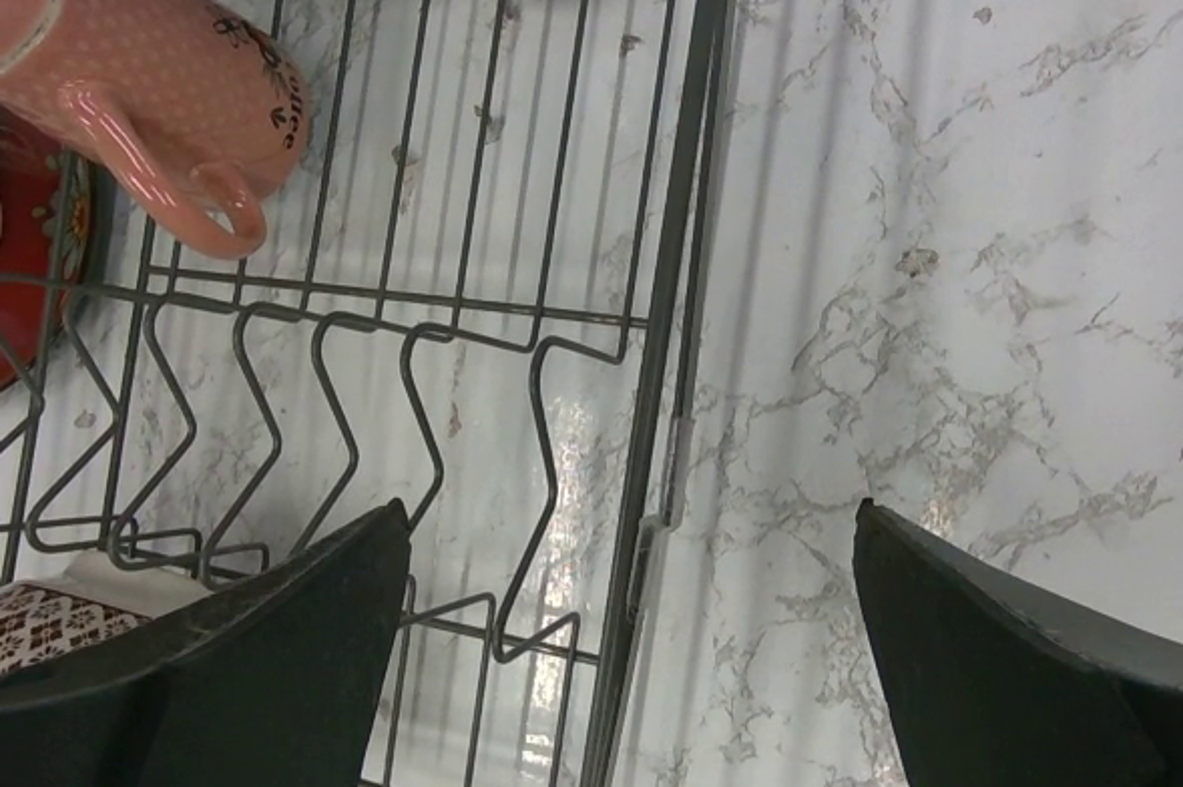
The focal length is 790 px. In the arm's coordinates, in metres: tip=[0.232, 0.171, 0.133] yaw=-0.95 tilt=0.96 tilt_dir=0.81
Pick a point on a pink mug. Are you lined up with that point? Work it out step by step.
Pink mug: at (161, 93)
Spot straight below the gripper: (723, 499)
Offset right in the picture: about -0.151 m
Offset up in the picture: about 0.123 m
Picture right, in the arm's axes = (cos(yaw), sin(yaw)) = (cos(-0.95), sin(-0.95)) = (0.582, -0.813)
Picture up, in the arm's axes = (-sin(yaw), cos(yaw)) = (0.813, 0.582)
Move = offset right * picture right + offset up * picture up = -0.151 * (0.582, -0.813) + 0.123 * (0.813, 0.582) = (0.012, 0.194) m
Target = tip + move = (0.232, 0.171) + (0.012, 0.194) = (0.244, 0.365) m
Distance to move = sqrt(0.012^2 + 0.194^2) = 0.194 m
Lined up (within 0.02 m)? 0.194 >= 0.02, so no
